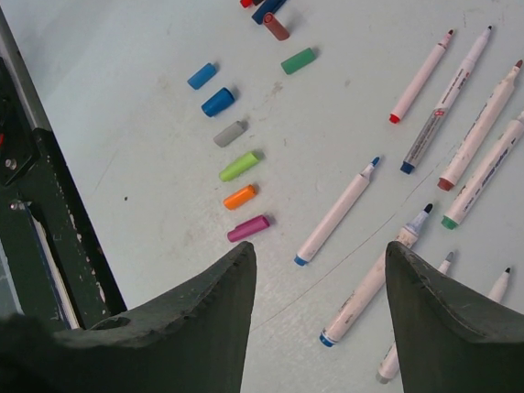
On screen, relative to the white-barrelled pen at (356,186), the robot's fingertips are lower.
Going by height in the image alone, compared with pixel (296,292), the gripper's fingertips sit higher.
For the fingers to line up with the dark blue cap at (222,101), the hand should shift 96 mm to the left.
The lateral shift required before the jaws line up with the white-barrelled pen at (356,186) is 30 mm to the right.
